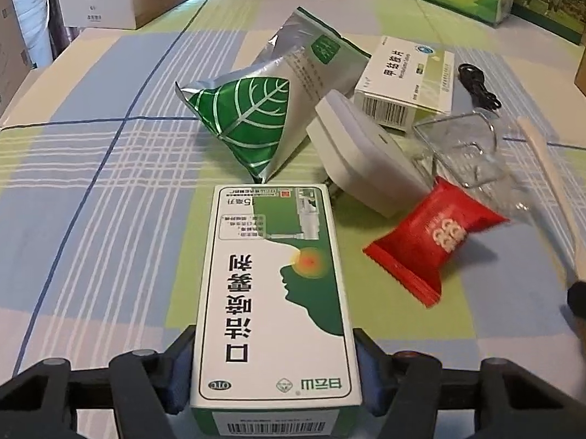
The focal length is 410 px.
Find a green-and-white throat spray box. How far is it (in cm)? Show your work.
Location: (277, 294)
Endpoints: (198, 312), (348, 311)
Span in the image = √((348 - 198)² + (312 - 311)²) = 150 px
Actual span ≈ 5.4 cm
Distance from the camera = focal length · actual span / span in the image = 410 · 5.4 / 150 = 14.8 cm
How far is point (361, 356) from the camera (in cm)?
12.8
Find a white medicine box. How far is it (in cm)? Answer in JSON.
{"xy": [406, 85], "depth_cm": 28.3}
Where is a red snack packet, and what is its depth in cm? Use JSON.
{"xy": [436, 239], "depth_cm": 18.6}
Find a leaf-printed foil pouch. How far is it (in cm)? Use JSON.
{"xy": [247, 118], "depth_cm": 24.6}
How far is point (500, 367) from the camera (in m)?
0.085
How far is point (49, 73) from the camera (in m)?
0.359
